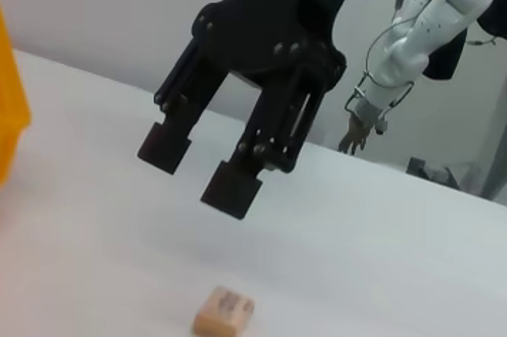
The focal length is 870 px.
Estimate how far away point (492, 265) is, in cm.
62.6
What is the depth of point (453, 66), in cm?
200.1
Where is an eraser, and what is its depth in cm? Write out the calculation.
Pixel: (222, 316)
Edge pixels: (202, 307), (244, 328)
Span in the image = sqrt((244 - 202)**2 + (328 - 307)**2) = 47 px
True span ~ 2.3 cm
Distance = focal length * true span / span in the image = 870 * 2.3 / 47 = 42.6 cm
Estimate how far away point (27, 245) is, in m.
0.467
